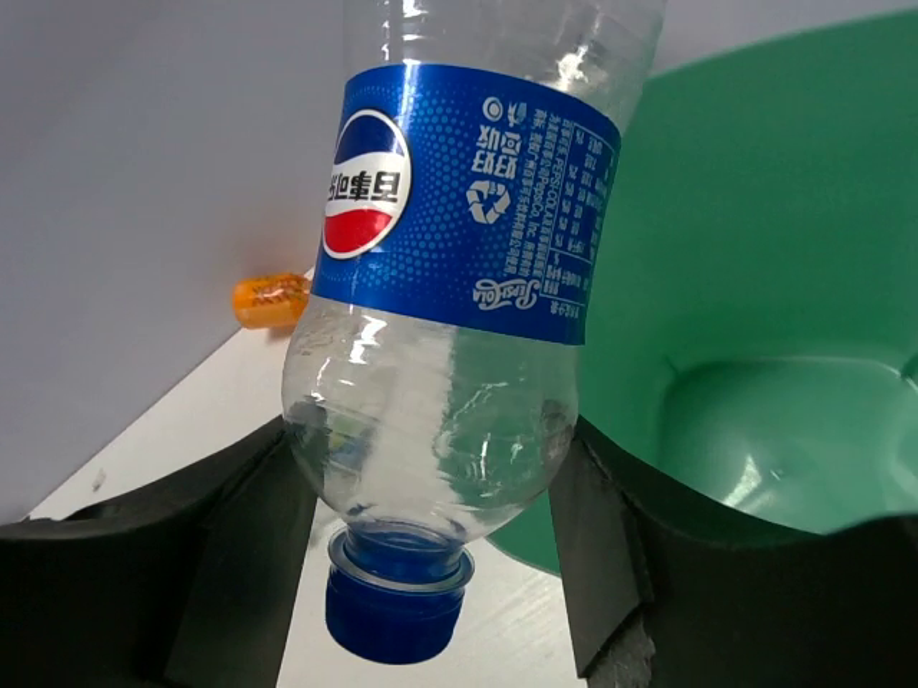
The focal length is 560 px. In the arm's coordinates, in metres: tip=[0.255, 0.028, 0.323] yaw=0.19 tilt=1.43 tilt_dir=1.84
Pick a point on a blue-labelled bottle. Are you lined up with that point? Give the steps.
Blue-labelled bottle: at (432, 366)
Going straight down, the gripper lands at: (435, 415)
Gap right in the image ≈ 0.025 m
Gap up in the image ≈ -0.011 m (measured parallel to the ground, though from here the point appears above the landing spot)
Image right, in the arm's axes = (cos(yaw), sin(yaw)) = (cos(0.19), sin(0.19)) = (0.982, 0.189)
Image up, in the arm's axes = (-sin(yaw), cos(yaw)) = (-0.189, 0.982)
Move = gap right × image right + gap up × image up = 0.025 × (0.982, 0.189) + (-0.011) × (-0.189, 0.982) = (0.027, -0.006) m
Target = tip + move = (0.255, 0.028) + (0.027, -0.006) = (0.282, 0.022) m
Length of the move = √(0.027² + (-0.006)²) = 0.028 m
Lined up (within 0.02 m)? 0.028 ≥ 0.02, so no
